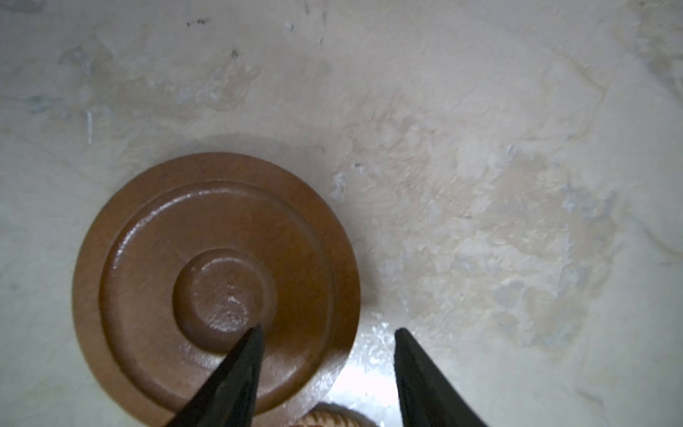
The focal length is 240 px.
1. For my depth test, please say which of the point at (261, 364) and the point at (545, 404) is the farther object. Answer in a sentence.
From the camera's viewpoint, the farther of the point at (261, 364) and the point at (545, 404) is the point at (545, 404).
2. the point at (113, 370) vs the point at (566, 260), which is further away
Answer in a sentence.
Comparing the point at (566, 260) and the point at (113, 370), the more distant object is the point at (566, 260).
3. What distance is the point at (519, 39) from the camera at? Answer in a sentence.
The distance from the camera to the point at (519, 39) is 0.105 m.
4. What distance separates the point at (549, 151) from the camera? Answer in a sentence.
In camera coordinates, the point at (549, 151) has a depth of 0.109 m.
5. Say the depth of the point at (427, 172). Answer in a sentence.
The point at (427, 172) has a depth from the camera of 0.106 m.
